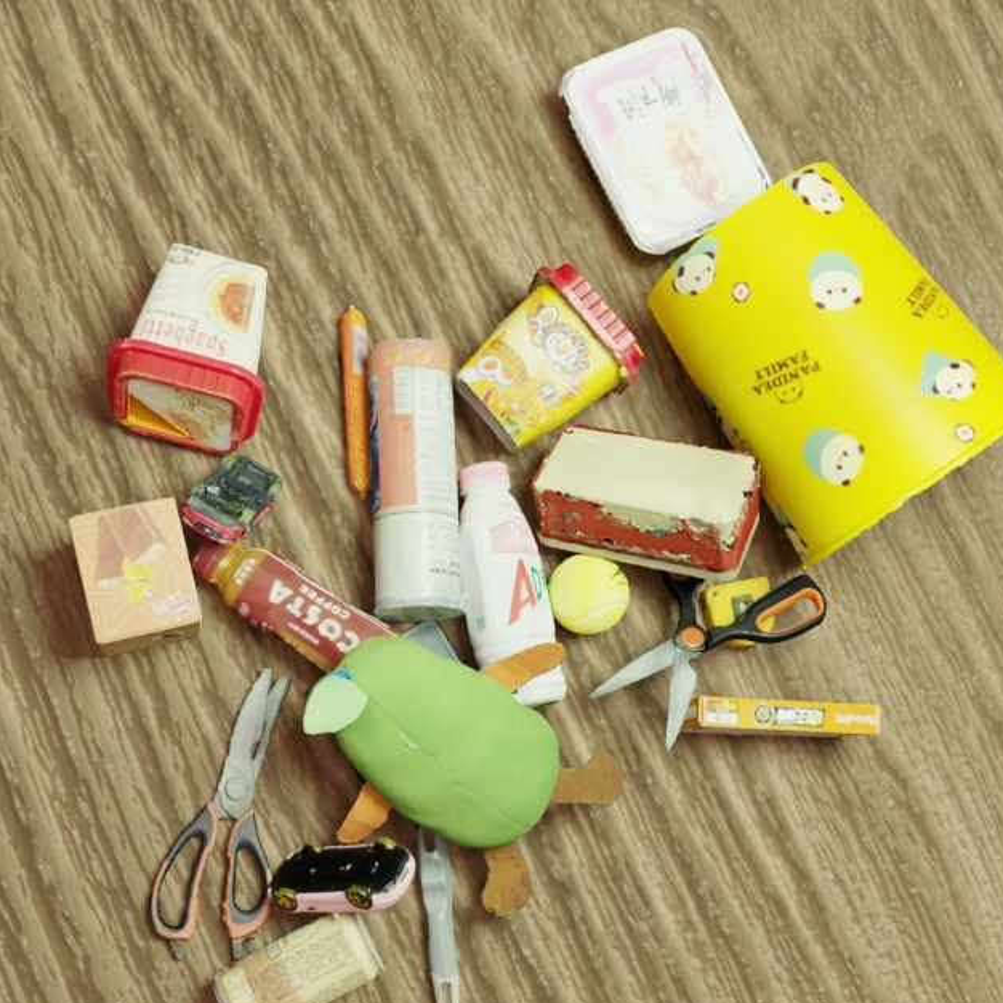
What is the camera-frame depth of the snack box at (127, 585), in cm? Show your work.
Edge pixels: (120, 506), (151, 645)
Physical size parallel to the image plane ≈ 10.6 cm
Size in the image = √((151 − 120)² + (645 − 506)²) = 142 px
Focal length ≈ 1470 px
Depth = focal length × physical size ÷ size in the image = 1470 × 10.6 ÷ 142 = 109.7 cm
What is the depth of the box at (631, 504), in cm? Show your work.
Edge pixels: (531, 480), (756, 521)
Physical size parallel to the image plane ≈ 17.9 cm
Size in the image = √((756 − 531)² + (521 − 480)²) = 229 px
Depth = focal length × physical size ÷ size in the image = 1470 × 17.9 ÷ 229 = 114.9 cm
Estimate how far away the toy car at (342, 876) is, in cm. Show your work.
Edge pixels: (269, 885), (416, 871)
Physical size parallel to the image plane ≈ 10.9 cm
Size in the image = √((416 − 269)² + (885 − 871)²) = 148 px
Depth = focal length × physical size ÷ size in the image = 1470 × 10.9 ÷ 148 = 108.3 cm
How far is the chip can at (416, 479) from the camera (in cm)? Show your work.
Edge pixels: (411, 339), (418, 621)
Physical size parallel to the image plane ≈ 22.2 cm
Size in the image = √((418 − 411)² + (621 − 339)²) = 282 px
Depth = focal length × physical size ÷ size in the image = 1470 × 22.2 ÷ 282 = 115.7 cm
